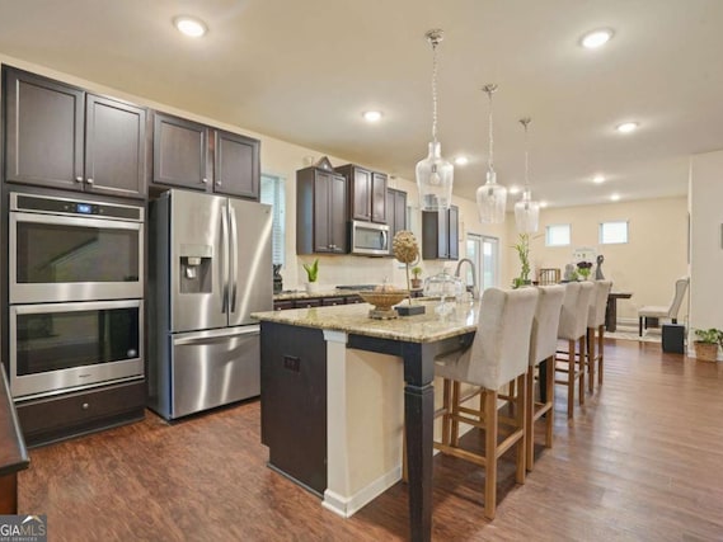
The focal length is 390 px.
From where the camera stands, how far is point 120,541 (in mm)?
1660

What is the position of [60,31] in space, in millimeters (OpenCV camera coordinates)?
(-1884, -1505, 2510)

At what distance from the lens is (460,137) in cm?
442

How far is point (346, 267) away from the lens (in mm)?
5262

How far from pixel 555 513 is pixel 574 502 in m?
0.16

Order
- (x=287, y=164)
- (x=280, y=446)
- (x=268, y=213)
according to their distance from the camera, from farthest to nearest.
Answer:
(x=287, y=164)
(x=268, y=213)
(x=280, y=446)

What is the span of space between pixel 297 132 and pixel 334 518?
368cm

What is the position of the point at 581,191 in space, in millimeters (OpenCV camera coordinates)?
(4188, -1523, 7341)

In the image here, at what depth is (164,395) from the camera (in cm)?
298

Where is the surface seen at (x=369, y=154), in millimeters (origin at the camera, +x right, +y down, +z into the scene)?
(104, -1532, 5136)

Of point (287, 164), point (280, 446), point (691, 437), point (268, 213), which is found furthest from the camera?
point (287, 164)

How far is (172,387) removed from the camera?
9.55 feet

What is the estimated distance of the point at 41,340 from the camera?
8.21ft

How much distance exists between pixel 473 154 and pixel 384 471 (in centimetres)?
421

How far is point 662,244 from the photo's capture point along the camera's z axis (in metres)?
7.94

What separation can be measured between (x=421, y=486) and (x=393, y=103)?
10.1 feet

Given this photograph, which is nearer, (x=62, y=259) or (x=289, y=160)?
(x=62, y=259)

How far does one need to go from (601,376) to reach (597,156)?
299 cm

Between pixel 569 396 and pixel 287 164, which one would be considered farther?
pixel 287 164

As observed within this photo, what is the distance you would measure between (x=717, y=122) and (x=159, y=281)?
216 inches

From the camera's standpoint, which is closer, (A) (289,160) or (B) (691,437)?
(B) (691,437)

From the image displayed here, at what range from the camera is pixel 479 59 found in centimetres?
274

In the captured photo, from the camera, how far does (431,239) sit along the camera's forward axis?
6.80 m
